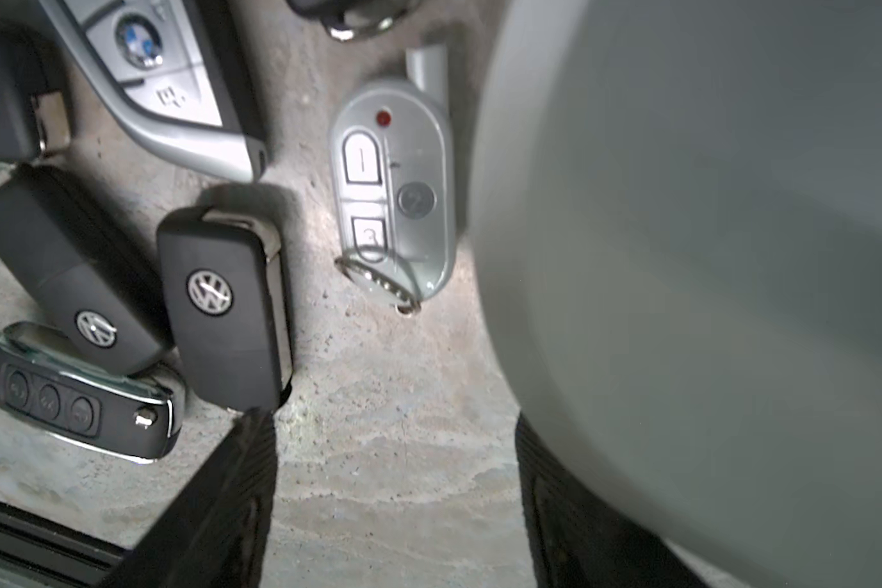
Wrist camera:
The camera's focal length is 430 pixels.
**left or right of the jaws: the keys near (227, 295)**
left

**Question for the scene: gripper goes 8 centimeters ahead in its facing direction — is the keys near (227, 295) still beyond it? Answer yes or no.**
no

